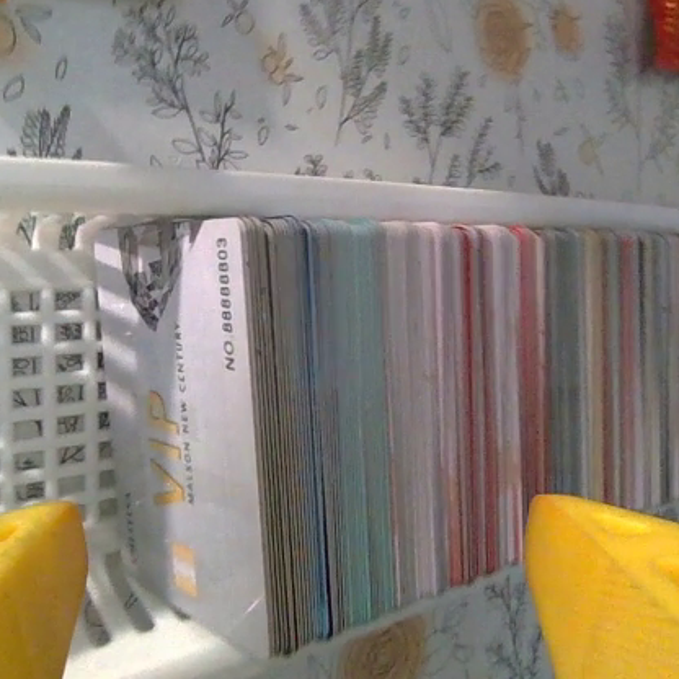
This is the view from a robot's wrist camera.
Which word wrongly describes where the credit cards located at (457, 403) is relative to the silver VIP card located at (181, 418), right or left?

left

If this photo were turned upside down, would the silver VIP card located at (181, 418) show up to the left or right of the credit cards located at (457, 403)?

right

